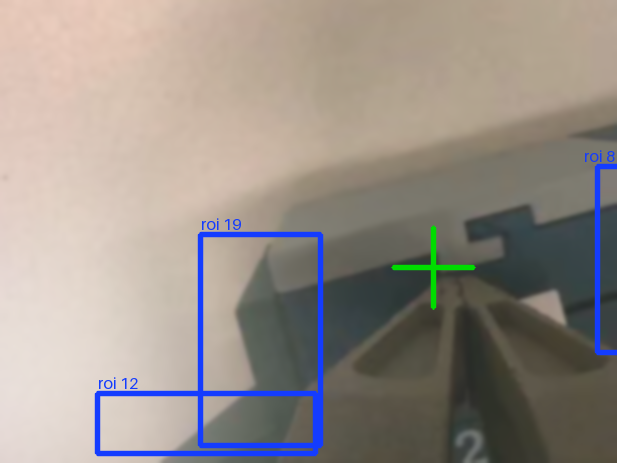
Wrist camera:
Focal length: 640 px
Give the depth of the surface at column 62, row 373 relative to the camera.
0.247m
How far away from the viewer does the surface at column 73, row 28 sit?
0.227m
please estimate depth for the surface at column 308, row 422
0.079m
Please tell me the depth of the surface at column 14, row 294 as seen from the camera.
0.243m
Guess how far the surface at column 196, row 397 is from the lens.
0.247m
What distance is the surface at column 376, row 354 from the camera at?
0.098m
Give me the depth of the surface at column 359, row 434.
0.076m
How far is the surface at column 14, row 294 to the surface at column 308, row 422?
0.193m
